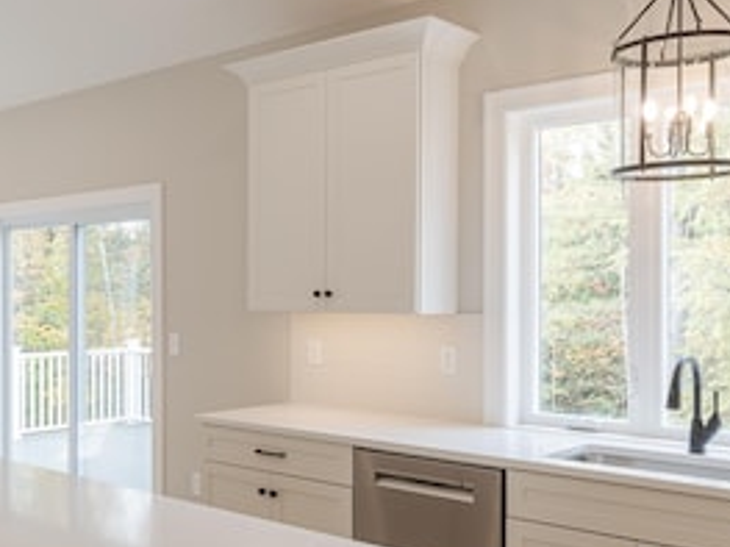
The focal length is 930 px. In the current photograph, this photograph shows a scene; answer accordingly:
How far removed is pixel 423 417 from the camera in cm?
409

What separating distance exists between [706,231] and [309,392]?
1.82 metres

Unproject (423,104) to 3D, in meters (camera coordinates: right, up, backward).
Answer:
(0.20, 0.66, -3.80)

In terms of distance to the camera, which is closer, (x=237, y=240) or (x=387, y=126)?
(x=387, y=126)

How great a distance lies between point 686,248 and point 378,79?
51.4 inches

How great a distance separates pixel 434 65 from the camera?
3.87 m

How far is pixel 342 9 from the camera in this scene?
4358 millimetres

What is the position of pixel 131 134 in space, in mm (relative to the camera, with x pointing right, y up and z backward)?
(-1343, 803, -5238)

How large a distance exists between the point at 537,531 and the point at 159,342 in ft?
8.71

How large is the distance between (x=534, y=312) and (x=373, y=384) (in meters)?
0.78

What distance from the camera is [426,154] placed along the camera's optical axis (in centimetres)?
381

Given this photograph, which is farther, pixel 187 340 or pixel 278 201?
pixel 187 340

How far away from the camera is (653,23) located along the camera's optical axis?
143 inches

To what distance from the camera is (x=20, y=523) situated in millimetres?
2069

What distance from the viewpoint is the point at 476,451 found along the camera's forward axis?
10.8ft

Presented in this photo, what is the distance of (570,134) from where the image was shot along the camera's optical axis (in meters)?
3.91

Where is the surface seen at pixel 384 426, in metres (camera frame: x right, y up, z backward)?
(0.07, -0.62, -3.81)

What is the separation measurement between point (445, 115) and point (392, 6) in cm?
67

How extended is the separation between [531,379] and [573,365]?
0.17 meters

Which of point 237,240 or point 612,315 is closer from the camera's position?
point 612,315

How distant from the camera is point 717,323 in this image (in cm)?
357
